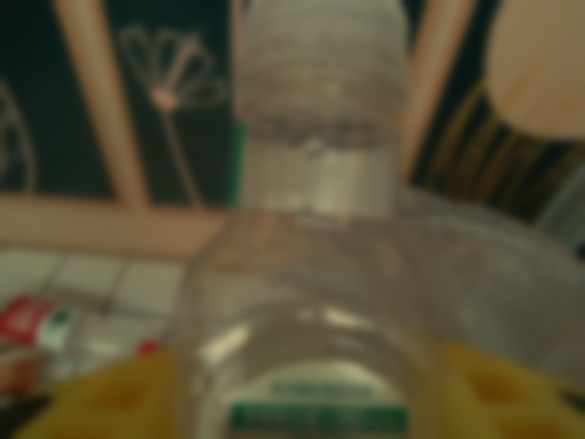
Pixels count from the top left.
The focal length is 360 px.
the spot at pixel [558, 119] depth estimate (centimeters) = 40.8
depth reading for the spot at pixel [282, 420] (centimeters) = 5.6
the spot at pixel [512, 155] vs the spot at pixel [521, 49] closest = spot at pixel [521, 49]
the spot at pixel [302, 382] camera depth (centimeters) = 5.7
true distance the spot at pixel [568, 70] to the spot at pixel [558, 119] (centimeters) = 5.7
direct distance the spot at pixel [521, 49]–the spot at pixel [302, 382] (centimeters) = 42.7
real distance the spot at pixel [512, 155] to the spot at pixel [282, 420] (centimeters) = 48.7
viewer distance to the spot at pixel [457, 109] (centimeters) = 40.4
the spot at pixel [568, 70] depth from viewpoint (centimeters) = 37.1
